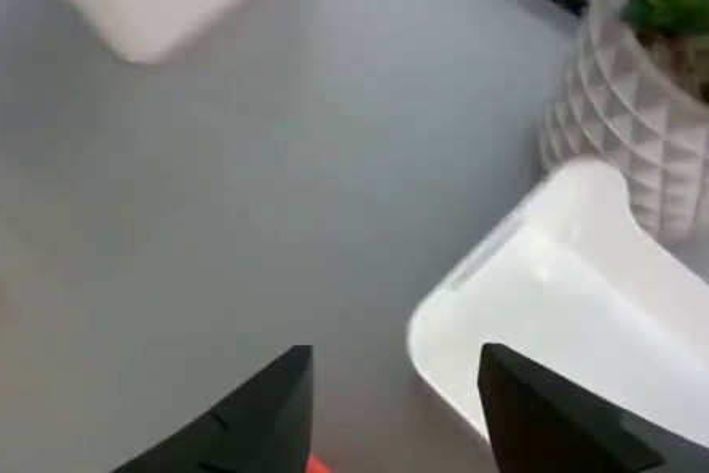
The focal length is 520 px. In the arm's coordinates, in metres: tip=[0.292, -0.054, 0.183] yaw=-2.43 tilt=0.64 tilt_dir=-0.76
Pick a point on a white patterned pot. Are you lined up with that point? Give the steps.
White patterned pot: pixel (652, 130)
Going straight down, the gripper lands at: (406, 409)
Offset right in the picture ~ 0.119 m
Offset up in the picture ~ 0.124 m
Picture right, in the arm's axes = (cos(yaw), sin(yaw)) = (cos(-2.43), sin(-2.43)) = (-0.757, -0.653)
Picture up, in the arm's axes = (-sin(yaw), cos(yaw)) = (0.653, -0.757)
Move = offset right * picture right + offset up * picture up = 0.119 * (-0.757, -0.653) + 0.124 * (0.653, -0.757) = (-0.009, -0.172) m
Goal = tip + move = (0.292, -0.054) + (-0.009, -0.172) = (0.283, -0.226) m
Length of the move = sqrt((-0.009)**2 + (-0.172)**2) = 0.172 m
Lined up (within 0.02 m)? 0.172 >= 0.02, so no
